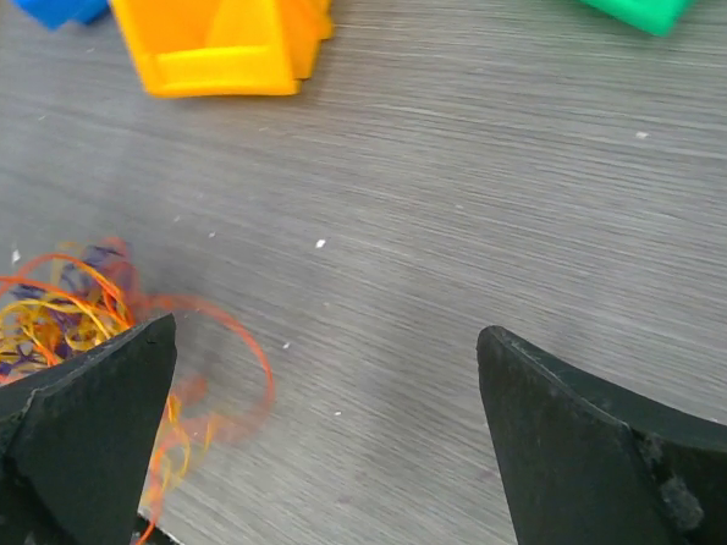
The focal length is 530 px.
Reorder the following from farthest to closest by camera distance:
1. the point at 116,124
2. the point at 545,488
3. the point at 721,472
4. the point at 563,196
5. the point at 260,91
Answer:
1. the point at 116,124
2. the point at 260,91
3. the point at 563,196
4. the point at 545,488
5. the point at 721,472

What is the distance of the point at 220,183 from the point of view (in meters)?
0.351

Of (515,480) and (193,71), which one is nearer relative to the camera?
(515,480)

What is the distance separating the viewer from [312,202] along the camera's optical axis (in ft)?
1.049

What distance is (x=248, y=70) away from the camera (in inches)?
12.44

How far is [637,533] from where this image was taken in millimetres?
74

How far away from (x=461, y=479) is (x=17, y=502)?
0.693 ft

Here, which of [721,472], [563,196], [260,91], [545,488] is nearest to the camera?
[721,472]

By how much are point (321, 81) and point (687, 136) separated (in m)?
0.207

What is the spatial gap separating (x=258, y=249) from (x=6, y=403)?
0.811ft

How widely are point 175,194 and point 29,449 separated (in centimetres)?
30.9

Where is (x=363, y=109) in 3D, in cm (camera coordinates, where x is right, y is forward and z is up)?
(0.0, 32.3, 10.0)

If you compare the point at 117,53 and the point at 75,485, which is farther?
the point at 117,53

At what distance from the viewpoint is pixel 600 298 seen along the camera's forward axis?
249 millimetres

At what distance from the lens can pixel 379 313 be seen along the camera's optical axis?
28.6cm

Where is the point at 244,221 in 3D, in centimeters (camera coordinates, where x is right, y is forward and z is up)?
(-7.6, 33.5, 3.3)

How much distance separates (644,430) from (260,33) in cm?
36.8

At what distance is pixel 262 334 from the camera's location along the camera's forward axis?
310mm

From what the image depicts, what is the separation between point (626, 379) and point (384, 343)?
114 mm

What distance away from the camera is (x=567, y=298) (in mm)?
254

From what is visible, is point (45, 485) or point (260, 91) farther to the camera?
point (260, 91)

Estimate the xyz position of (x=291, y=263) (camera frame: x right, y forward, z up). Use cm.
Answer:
(-4.4, 31.5, 0.6)

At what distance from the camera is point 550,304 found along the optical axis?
0.840ft
